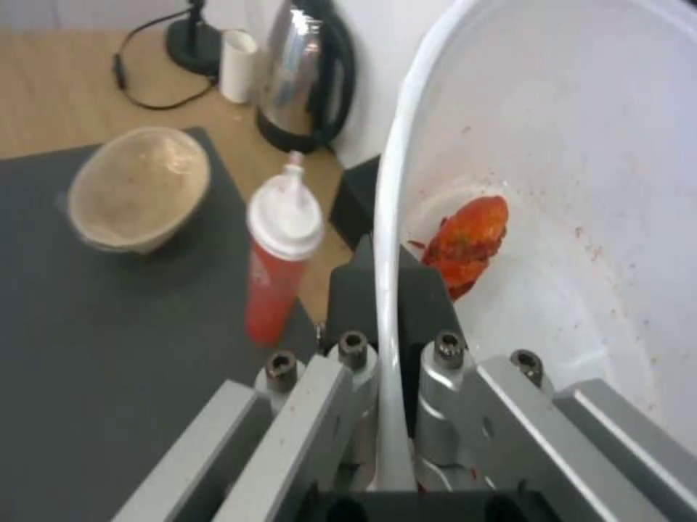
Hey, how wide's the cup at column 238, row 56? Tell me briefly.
About 7.3 centimetres across.
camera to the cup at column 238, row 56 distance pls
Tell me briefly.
About 72.6 centimetres from the camera.
